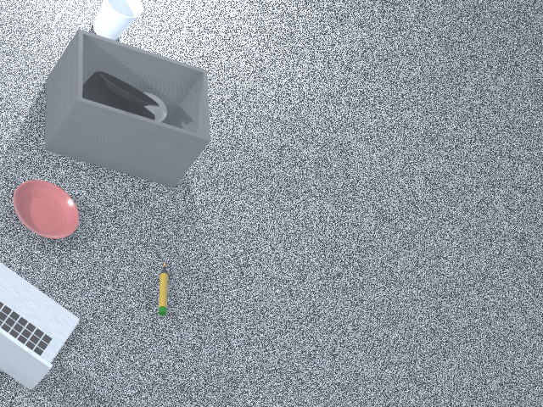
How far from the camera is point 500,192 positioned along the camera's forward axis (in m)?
4.795

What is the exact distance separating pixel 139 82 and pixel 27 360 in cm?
87.3

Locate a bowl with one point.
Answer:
(46, 209)

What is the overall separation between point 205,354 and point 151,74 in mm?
640

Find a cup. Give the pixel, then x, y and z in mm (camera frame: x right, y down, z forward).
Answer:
[116, 17], at (-339, -407, 4365)

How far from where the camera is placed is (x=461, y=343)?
14.479 ft

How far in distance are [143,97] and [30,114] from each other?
9.46 inches

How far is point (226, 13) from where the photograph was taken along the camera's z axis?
4691 millimetres

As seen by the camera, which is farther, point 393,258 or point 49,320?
point 393,258

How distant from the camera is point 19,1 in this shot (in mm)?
4372

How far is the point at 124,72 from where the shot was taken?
425.4 centimetres

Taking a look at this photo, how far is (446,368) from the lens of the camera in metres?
4.345

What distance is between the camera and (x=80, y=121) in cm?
408.3

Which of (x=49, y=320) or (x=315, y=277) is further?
(x=315, y=277)

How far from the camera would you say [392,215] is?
4.554 m

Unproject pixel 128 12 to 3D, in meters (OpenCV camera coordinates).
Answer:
(-0.318, -0.426, 4.439)

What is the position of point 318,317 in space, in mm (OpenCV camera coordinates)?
(100, 243, 4246)

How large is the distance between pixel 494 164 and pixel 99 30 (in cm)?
105.7

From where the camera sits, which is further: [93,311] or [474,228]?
[474,228]
